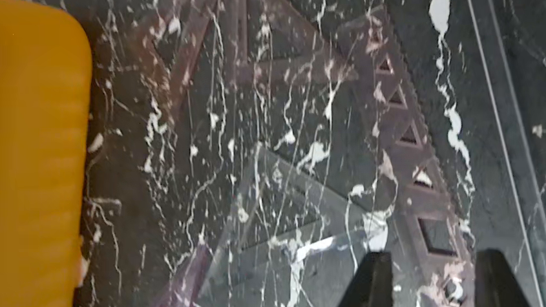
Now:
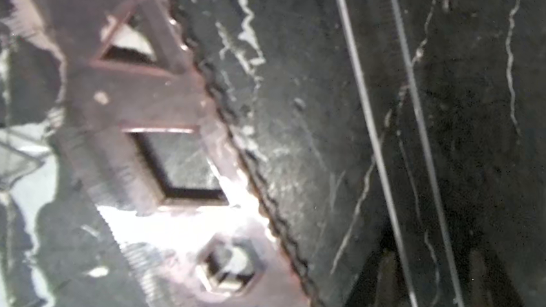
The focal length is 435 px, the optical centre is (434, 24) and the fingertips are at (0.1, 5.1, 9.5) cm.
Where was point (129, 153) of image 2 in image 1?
[417, 228]
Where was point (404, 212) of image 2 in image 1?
[539, 272]
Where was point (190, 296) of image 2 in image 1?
out of view
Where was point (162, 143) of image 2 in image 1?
[429, 225]
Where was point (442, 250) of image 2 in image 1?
out of view
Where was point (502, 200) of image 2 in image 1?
out of view
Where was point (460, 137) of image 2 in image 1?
out of view
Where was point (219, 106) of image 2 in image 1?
[455, 209]
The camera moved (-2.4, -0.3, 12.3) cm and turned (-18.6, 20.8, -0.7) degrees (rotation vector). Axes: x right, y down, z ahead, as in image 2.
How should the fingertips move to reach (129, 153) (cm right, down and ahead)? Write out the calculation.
Match in image 1: (417, 228)
Lens distortion: small
With the camera's turn undone = (417, 228) rotated by (18.6, -20.8, 0.7) degrees = (256, 81)
Disparity in x = 256 − 129 = 127 px
Pixels from centre = 256 − 434 = -178 px
Depth = (focal length × move right − pixels from centre × move ahead) / disparity = (435 × (-2.4) − (-178) × 12.3) / 127 = (-1044 − (-2189.4)) / 127 = 1145.4 / 127 = 9.0 cm
Right of the camera ≈ -6.4 cm
Down from the camera ≈ 2.5 cm
Offset = (right, down, depth) − fingertips = (-6.4, 2.5, 9.0) − (0.1, 5.1, 9.5) = (-6.5, -2.6, -0.5) cm
Between the fingers? no
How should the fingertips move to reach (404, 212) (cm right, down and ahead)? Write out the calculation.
Match in image 1: (539, 272)
Lens distortion: small, but non-square pixels can throw off triangulation
Depth ≈ 9.6 cm
Right of the camera ≈ -0.7 cm
Down from the camera ≈ 3.9 cm
Offset = (right, down, depth) − fingertips = (-0.7, 3.9, 9.6) − (0.1, 5.1, 9.5) = (-0.8, -1.2, 0.1) cm
Between the fingers? maybe
